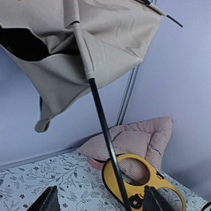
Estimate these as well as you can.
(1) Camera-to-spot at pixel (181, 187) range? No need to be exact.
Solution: 69 cm.
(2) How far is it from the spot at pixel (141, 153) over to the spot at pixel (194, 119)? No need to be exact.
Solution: 28 cm.
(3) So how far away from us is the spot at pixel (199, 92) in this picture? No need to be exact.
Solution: 68 cm.
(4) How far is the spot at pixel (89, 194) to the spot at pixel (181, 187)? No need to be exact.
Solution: 42 cm.
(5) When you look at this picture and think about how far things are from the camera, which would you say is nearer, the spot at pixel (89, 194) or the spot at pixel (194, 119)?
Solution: The spot at pixel (89, 194).
